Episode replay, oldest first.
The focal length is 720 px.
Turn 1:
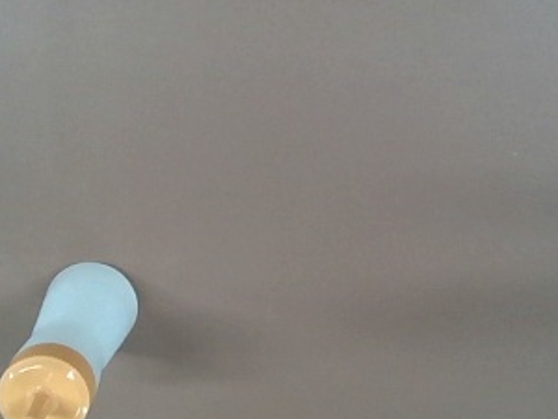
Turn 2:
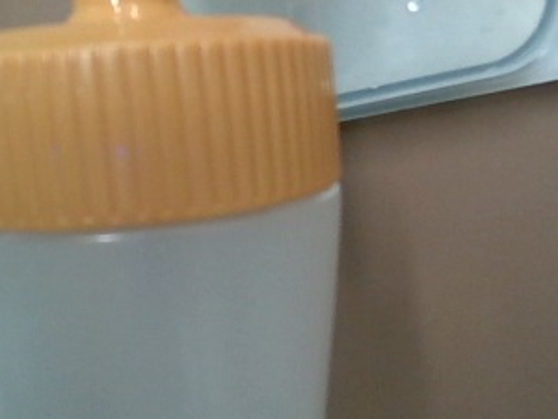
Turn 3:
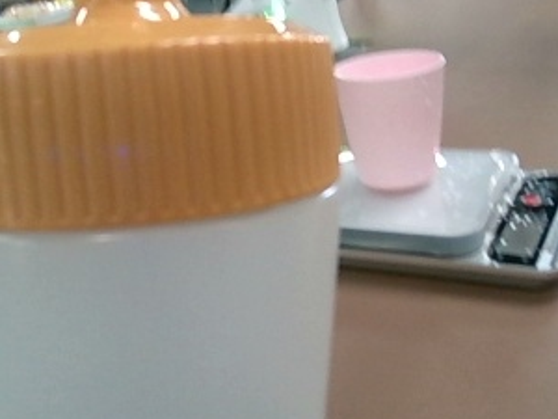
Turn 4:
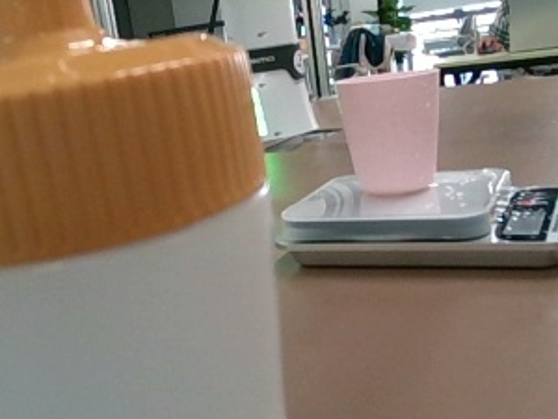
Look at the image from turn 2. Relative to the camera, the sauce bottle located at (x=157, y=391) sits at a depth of 8.3 centimeters.
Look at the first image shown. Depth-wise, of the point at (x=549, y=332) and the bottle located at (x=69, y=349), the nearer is the bottle located at (x=69, y=349).
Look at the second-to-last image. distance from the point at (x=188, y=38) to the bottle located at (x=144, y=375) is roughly 3.4 centimeters
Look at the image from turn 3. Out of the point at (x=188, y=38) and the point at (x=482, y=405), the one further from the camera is the point at (x=482, y=405).
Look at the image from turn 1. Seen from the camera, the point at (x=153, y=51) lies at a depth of 51.9 centimeters.
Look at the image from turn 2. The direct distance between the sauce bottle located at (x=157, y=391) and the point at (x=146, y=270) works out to 1.5 centimeters.
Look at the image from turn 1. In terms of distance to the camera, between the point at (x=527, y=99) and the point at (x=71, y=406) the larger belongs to the point at (x=527, y=99).
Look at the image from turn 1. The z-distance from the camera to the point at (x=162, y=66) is 52.2 centimeters.
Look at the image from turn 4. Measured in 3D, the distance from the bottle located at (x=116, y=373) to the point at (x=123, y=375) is 0.1 centimeters.
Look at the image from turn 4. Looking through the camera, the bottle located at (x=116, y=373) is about 8.1 centimeters away.
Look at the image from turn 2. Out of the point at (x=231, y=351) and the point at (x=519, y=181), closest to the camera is the point at (x=231, y=351).
